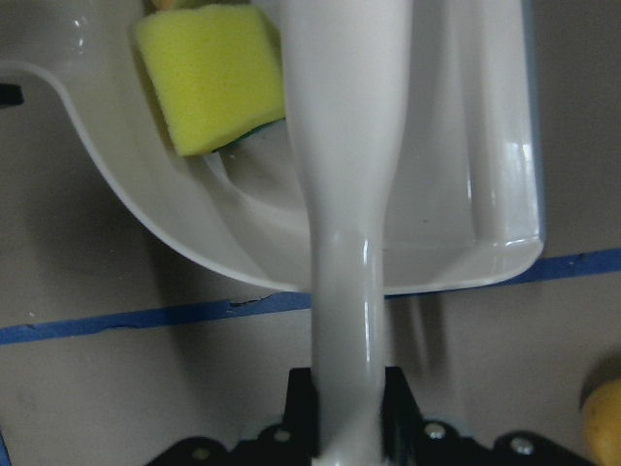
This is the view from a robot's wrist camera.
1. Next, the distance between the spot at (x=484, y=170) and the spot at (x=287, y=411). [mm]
129
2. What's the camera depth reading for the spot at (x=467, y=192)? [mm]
197
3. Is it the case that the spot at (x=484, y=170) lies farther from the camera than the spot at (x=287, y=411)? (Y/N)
Y.
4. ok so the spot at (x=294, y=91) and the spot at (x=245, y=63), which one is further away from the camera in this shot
spot at (x=245, y=63)
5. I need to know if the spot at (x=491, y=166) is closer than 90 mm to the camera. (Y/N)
N.
